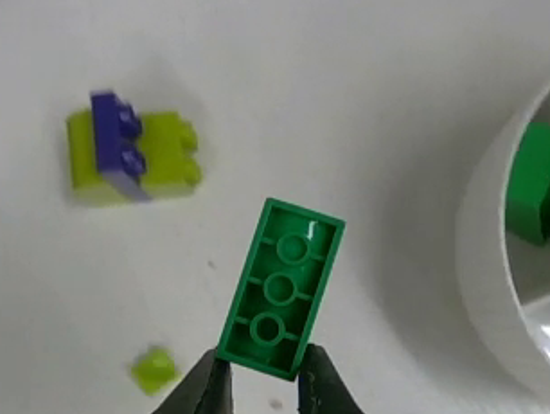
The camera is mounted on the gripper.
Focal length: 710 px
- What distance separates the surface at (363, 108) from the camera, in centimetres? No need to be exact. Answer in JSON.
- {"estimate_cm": 34}
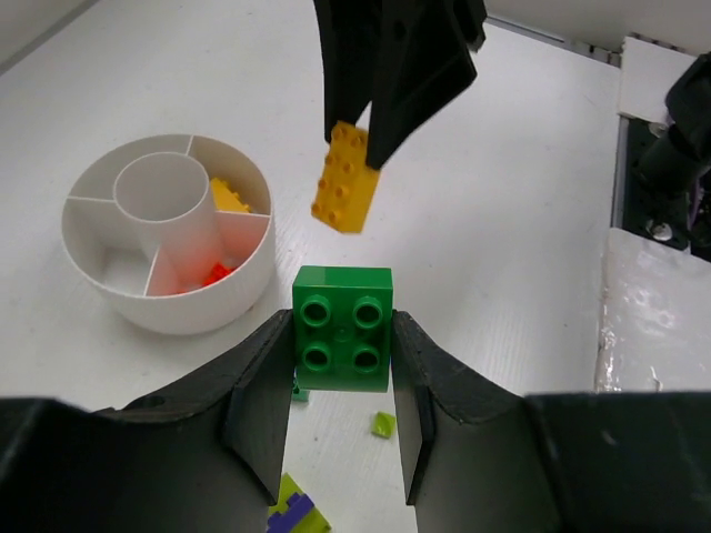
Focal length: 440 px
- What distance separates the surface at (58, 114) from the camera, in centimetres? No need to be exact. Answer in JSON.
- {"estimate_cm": 47}
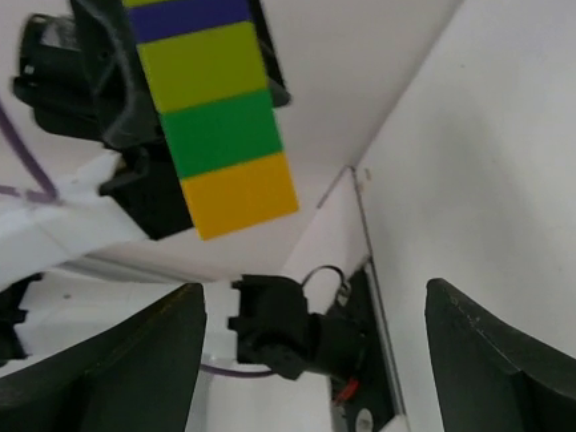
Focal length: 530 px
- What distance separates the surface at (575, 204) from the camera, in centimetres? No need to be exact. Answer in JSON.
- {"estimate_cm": 35}
